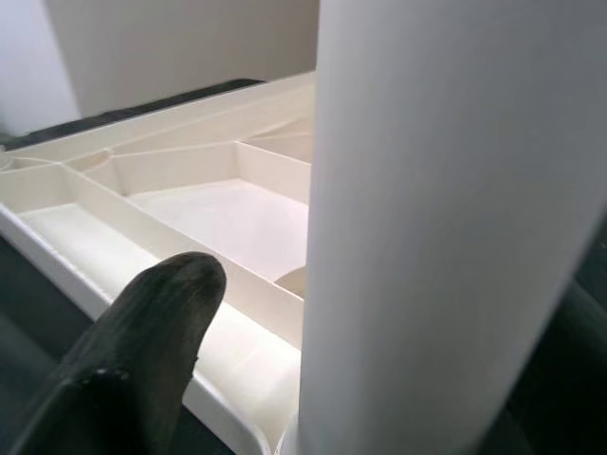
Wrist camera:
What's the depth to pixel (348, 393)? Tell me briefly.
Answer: The depth of pixel (348, 393) is 65 millimeters.
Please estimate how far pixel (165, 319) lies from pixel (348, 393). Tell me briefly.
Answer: Taking depth into account, pixel (165, 319) and pixel (348, 393) are 34 millimeters apart.
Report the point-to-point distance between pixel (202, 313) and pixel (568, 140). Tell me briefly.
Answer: distance from pixel (202, 313) to pixel (568, 140) is roughly 68 millimeters
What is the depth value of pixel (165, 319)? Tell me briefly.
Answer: Pixel (165, 319) has a depth from the camera of 67 millimeters.
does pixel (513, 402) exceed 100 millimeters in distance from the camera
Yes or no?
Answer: no
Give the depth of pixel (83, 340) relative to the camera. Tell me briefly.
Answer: Seen from the camera, pixel (83, 340) lies at a depth of 63 millimeters.
